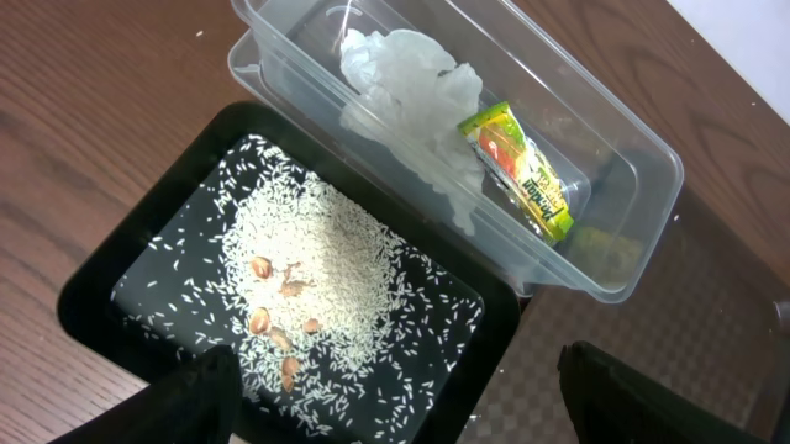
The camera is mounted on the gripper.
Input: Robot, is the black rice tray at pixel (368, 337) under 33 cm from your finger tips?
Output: yes
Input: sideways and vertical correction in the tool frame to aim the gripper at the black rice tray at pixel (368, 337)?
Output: left: 2.3 cm; down: 14.9 cm
